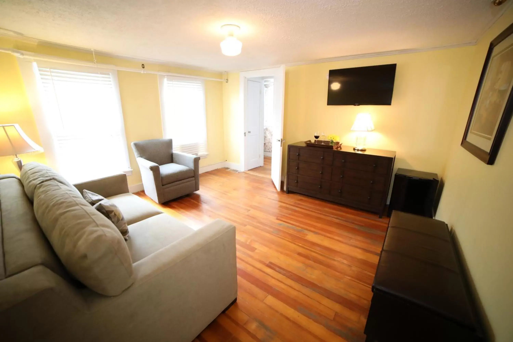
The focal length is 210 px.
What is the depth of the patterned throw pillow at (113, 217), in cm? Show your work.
Edge pixels: (94, 204), (127, 239)
Actual size ≈ 33.7 cm
Size in pixels = √((127 - 94)² + (239 - 204)²) = 48 px
Depth = focal length × actual size / size in pixels = 210 × 33.7 / 48 = 147.4 cm
